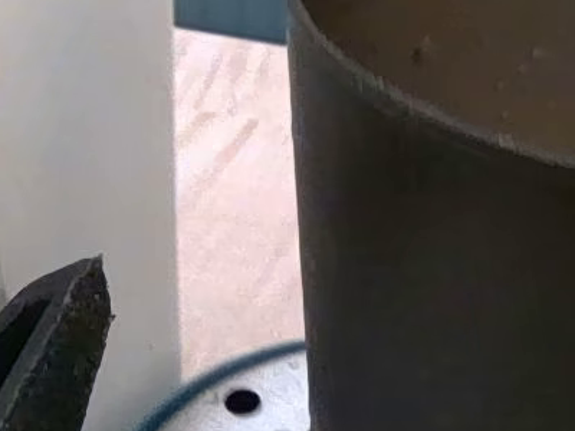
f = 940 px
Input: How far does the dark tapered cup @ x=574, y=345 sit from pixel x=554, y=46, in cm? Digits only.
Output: 5.7
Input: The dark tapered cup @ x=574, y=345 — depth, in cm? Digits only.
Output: 8.9
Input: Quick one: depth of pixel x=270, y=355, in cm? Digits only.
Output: 21.9
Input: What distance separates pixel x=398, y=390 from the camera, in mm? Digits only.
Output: 109
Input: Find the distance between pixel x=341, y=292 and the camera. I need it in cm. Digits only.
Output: 10.9
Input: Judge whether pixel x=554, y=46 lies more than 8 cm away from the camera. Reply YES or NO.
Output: YES.
